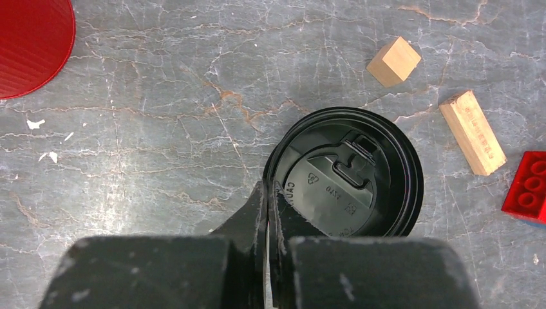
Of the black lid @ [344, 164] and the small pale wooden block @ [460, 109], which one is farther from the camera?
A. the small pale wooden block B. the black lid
A

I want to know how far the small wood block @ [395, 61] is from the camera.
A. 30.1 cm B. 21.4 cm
B

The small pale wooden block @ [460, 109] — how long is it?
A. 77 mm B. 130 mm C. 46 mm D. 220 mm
A

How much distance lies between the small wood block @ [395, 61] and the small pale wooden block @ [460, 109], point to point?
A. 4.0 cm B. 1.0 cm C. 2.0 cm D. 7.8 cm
D

